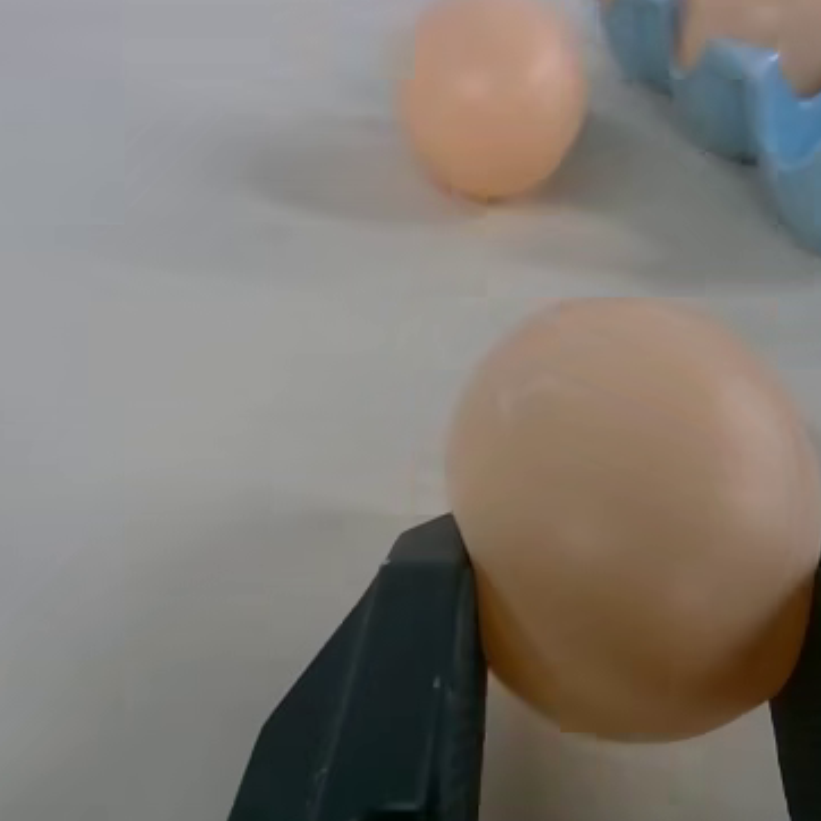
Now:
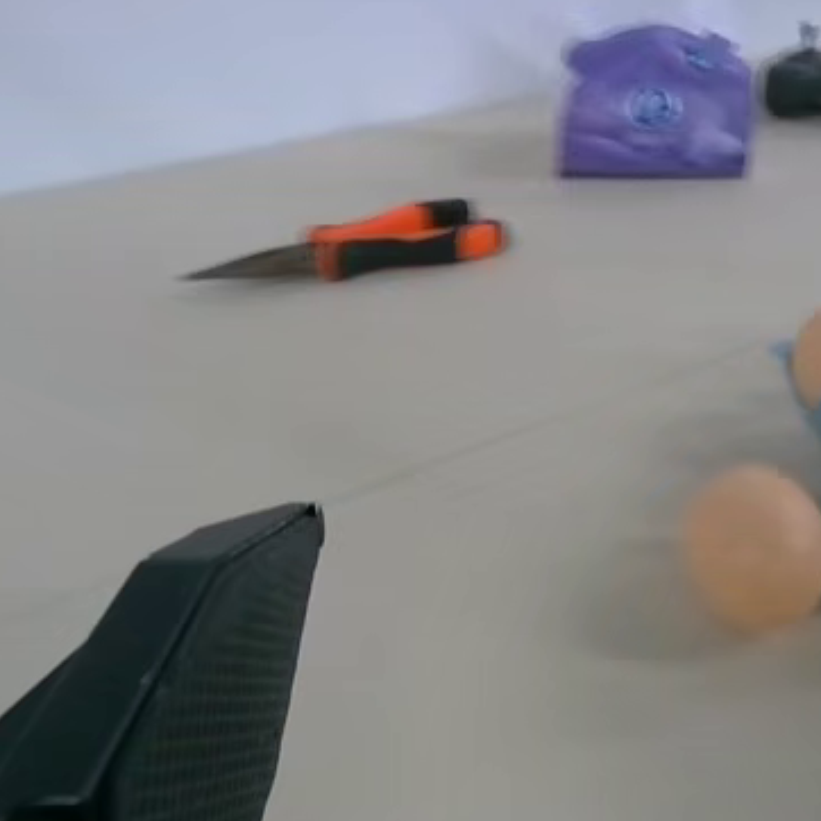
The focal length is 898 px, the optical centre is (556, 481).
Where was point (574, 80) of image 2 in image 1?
out of view
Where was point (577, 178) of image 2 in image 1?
out of view
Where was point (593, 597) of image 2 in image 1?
[282, 157]
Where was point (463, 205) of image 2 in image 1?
out of view
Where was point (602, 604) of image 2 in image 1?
[292, 165]
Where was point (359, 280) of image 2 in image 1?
out of view
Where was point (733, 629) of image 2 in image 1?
[456, 209]
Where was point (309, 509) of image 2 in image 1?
on the gripper
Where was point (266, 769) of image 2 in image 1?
on the gripper
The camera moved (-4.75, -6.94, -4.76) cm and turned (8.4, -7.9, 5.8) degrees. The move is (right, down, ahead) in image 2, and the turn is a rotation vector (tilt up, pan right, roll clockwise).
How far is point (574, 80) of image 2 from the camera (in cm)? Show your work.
Match in image 1: out of view, so can't triangulate
Estimated depth ≈ 55.0 cm
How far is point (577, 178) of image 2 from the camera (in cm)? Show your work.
Match in image 1: out of view, so can't triangulate
Estimated depth ≈ 56.3 cm
